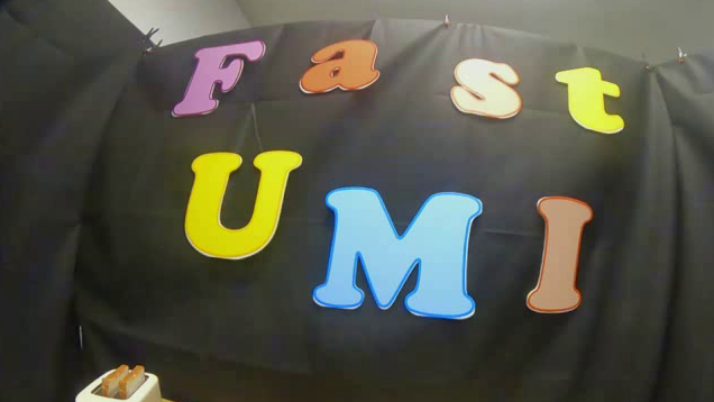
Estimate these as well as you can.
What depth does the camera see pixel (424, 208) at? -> Approx. 80.3 centimetres
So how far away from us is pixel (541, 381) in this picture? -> Approx. 66.2 centimetres
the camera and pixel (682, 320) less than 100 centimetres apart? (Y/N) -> Y
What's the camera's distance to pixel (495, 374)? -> Approx. 68.6 centimetres
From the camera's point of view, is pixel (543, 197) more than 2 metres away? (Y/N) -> N
